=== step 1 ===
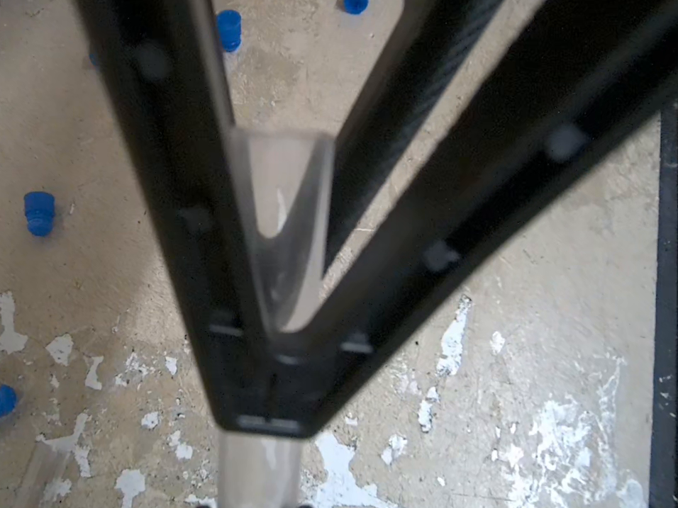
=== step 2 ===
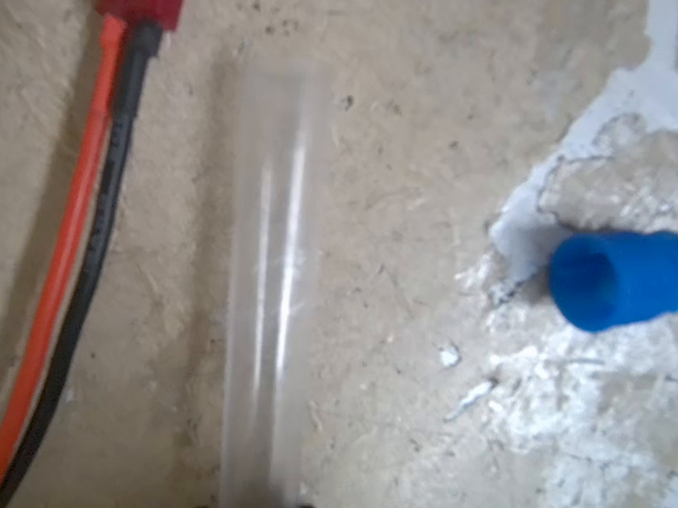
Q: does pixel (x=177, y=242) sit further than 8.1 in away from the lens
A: Nope
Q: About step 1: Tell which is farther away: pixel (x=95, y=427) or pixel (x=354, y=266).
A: Pixel (x=95, y=427), I'd say.
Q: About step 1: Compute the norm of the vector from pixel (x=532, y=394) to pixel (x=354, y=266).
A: Just about 8.4 in.
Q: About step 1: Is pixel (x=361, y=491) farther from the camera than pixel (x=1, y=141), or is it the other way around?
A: That would be pixel (x=1, y=141).
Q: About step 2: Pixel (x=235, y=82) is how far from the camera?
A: The camera is 3.3 in from pixel (x=235, y=82).
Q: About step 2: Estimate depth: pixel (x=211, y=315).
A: Approximately 3.5 in.
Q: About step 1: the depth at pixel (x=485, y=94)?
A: It's 2.2 in away.
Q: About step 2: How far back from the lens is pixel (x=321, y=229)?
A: Maybe 3.6 in.
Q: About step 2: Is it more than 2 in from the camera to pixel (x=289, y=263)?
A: Yep
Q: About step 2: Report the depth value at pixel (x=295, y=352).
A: It's 3.6 in away.
